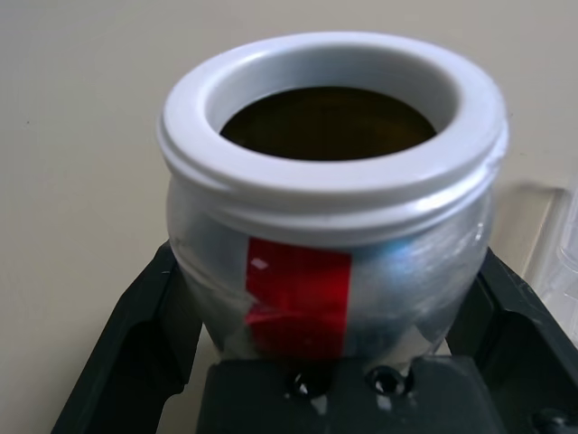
camera range to the point at <360, 258> (m) ... 0.063
3D distance between the point at <360, 258> and the point at <173, 373> (m) ... 0.054
the point at <297, 278> vs the point at <173, 373> nearer ... point at <297, 278>
the point at <344, 368> observed depth (m) ... 0.062
